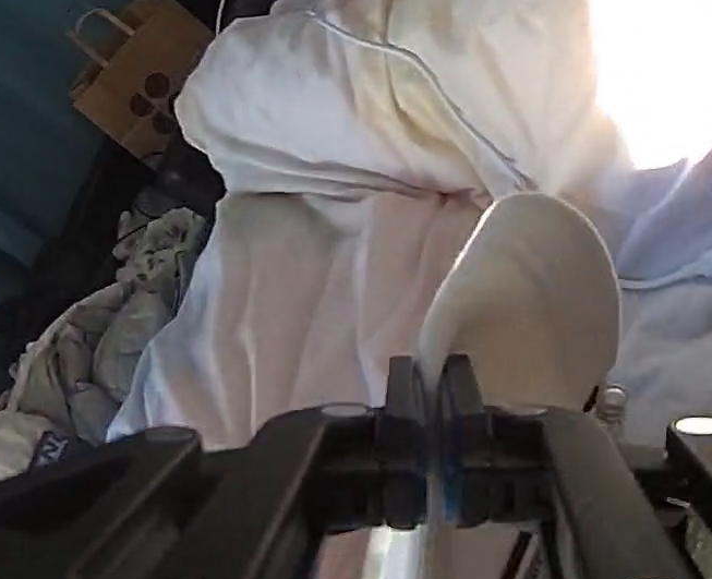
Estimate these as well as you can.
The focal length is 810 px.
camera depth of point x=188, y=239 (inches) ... 52
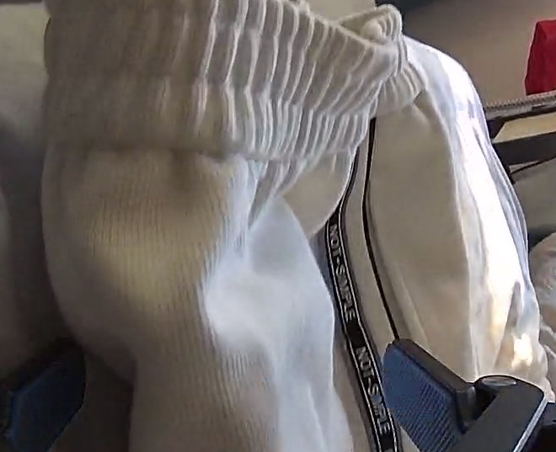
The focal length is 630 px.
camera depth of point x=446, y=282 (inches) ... 12
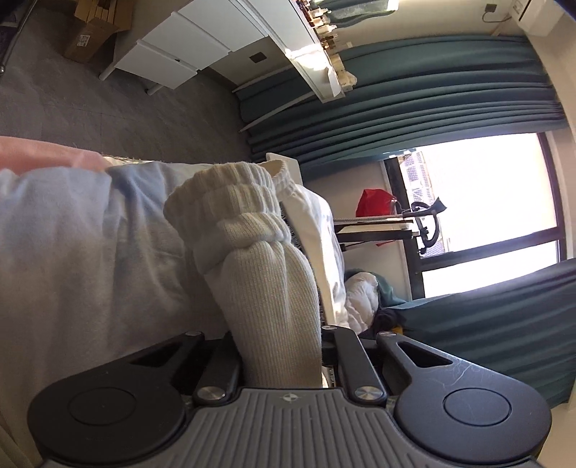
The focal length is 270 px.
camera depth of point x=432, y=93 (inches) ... 54
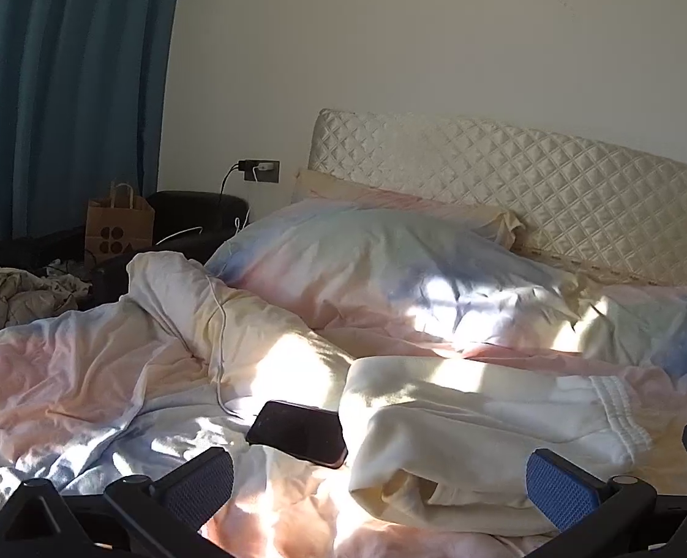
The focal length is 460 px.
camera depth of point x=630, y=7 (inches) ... 39
